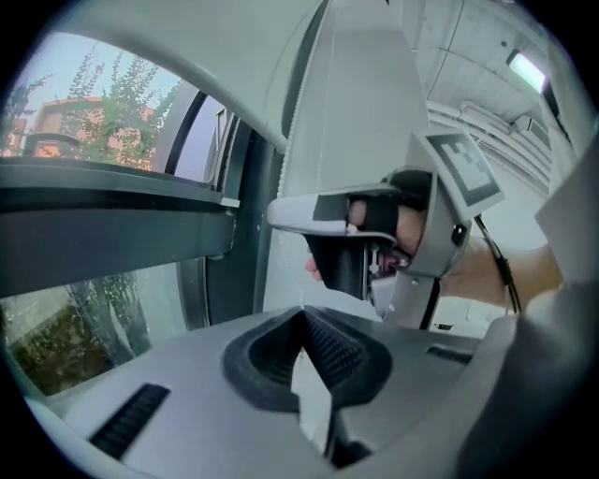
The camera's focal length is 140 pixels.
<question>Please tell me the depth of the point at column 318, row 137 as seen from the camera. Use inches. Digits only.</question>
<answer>7.9</answer>
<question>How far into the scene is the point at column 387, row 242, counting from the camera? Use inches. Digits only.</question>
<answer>3.4</answer>
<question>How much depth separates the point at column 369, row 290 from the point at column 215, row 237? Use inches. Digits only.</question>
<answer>2.7</answer>
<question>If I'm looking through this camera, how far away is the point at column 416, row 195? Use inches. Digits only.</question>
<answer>3.0</answer>
